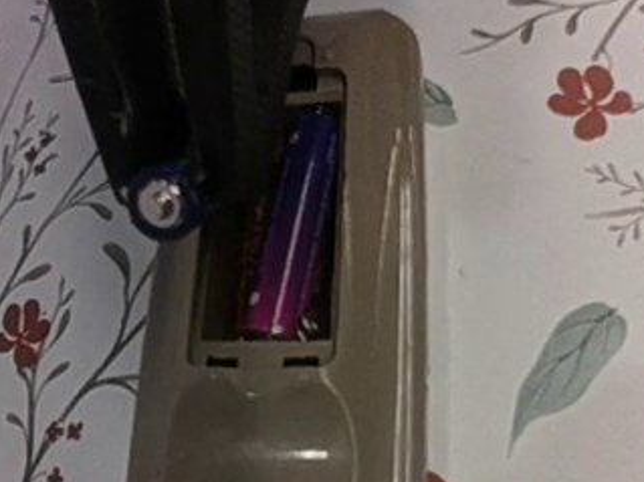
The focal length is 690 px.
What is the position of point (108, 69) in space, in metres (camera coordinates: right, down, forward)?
(-0.027, -0.022, 0.085)

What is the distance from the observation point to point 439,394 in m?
0.117

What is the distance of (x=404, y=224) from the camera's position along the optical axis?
0.367 feet

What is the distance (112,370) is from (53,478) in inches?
1.00

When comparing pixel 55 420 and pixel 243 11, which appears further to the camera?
pixel 55 420

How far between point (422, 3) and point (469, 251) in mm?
65

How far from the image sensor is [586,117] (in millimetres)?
135

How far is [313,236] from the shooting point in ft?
0.372

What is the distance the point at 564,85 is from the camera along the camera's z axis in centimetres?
13.9

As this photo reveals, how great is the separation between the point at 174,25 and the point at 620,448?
0.096m

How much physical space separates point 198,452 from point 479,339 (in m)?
0.053

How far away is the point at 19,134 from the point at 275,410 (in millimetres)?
112

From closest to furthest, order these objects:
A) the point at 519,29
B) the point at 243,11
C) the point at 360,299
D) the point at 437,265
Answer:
the point at 243,11 < the point at 360,299 < the point at 437,265 < the point at 519,29

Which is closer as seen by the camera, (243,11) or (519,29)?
(243,11)

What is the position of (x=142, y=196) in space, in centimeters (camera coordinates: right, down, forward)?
(-2.4, -0.6, 8.9)

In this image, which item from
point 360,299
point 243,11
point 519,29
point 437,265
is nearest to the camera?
point 243,11

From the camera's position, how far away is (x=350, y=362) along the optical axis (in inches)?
3.97

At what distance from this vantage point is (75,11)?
8.2cm

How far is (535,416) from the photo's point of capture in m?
0.112

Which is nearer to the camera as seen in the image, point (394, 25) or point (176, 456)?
point (176, 456)

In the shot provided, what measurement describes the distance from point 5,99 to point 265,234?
0.105 meters

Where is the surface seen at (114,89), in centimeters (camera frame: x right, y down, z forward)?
(-2.7, -2.0, 8.6)

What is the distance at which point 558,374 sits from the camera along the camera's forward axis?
114 millimetres
